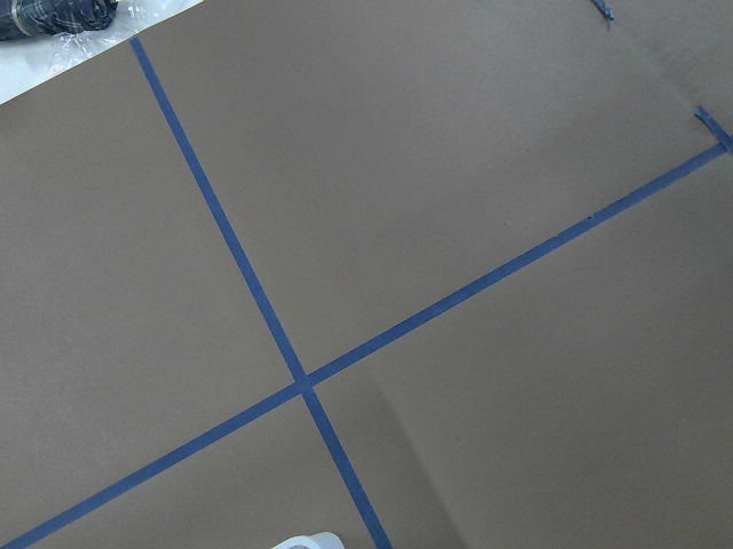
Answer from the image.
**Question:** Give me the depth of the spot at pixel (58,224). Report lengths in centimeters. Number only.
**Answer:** 47.7

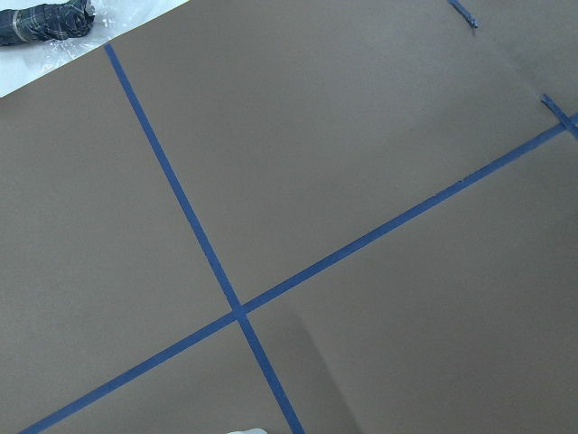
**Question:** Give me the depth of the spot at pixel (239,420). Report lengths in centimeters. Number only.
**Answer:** 38.5

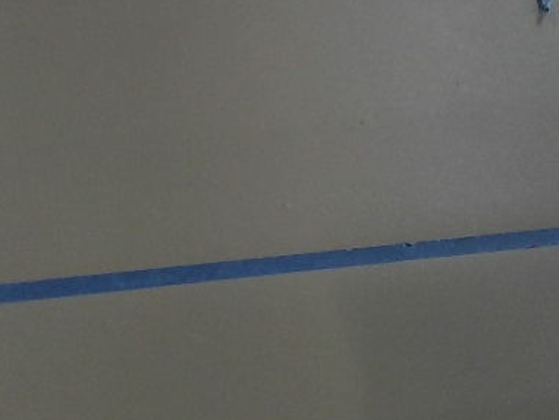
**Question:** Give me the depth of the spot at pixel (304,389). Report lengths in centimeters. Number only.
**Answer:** 30.6

